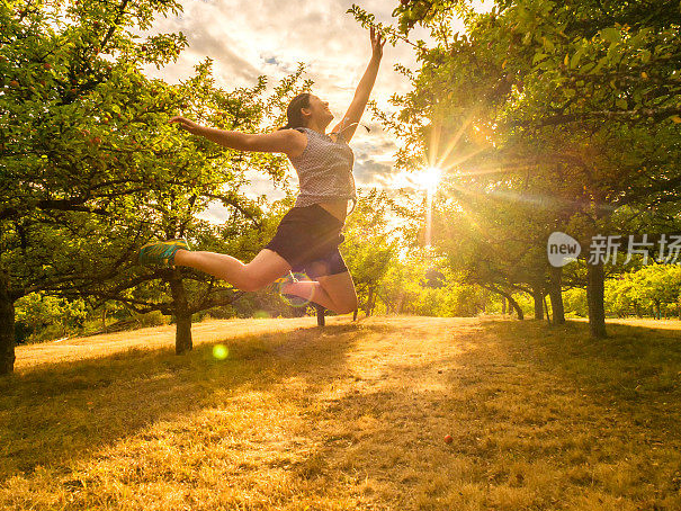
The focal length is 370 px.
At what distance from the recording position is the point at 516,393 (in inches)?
302

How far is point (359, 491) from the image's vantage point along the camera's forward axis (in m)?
4.22

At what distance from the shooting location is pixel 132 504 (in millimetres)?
3961

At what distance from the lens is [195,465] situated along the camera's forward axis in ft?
16.3

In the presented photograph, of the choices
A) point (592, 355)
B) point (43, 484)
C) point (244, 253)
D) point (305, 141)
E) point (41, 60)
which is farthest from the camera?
point (244, 253)

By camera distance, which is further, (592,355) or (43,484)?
(592,355)

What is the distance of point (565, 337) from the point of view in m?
14.7

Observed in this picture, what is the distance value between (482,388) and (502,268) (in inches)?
545

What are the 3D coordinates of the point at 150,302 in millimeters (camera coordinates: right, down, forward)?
(-7327, 1786, 14454)

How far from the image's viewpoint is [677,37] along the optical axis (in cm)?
354

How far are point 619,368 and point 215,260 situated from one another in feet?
33.8

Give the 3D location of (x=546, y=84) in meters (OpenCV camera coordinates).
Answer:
(2.25, -1.87, 3.96)

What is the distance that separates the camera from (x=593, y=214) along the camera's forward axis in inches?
373

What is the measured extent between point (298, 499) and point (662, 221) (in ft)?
44.7

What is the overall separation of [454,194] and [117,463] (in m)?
13.2

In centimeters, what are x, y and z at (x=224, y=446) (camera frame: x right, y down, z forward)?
(-171, 283, 558)

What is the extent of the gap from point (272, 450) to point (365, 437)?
1.41 meters

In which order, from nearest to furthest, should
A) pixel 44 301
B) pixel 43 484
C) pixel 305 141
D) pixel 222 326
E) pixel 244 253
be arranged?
pixel 305 141 → pixel 43 484 → pixel 244 253 → pixel 44 301 → pixel 222 326

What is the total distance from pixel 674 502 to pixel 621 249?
33.3 feet

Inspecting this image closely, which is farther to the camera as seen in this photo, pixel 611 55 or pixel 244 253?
pixel 244 253

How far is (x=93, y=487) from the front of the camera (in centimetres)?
433

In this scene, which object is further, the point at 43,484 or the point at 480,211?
the point at 480,211

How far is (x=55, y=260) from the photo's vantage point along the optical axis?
11.8 metres
